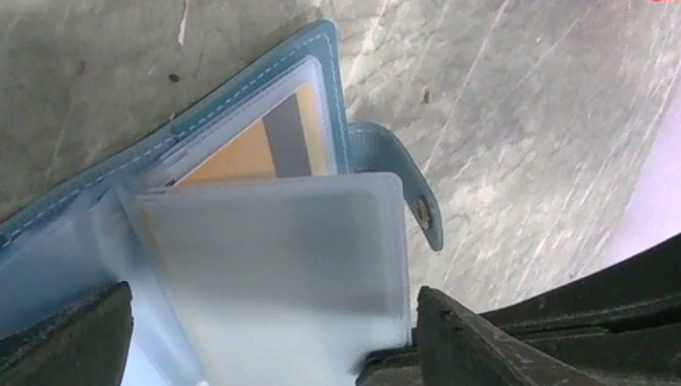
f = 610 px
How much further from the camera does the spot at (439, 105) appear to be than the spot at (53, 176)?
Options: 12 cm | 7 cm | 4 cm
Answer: 12 cm
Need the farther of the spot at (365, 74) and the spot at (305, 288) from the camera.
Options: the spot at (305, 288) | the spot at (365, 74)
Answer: the spot at (365, 74)
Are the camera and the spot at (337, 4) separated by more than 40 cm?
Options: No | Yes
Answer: No
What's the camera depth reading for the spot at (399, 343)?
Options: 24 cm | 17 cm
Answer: 17 cm
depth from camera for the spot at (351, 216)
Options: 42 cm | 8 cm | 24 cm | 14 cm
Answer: 14 cm
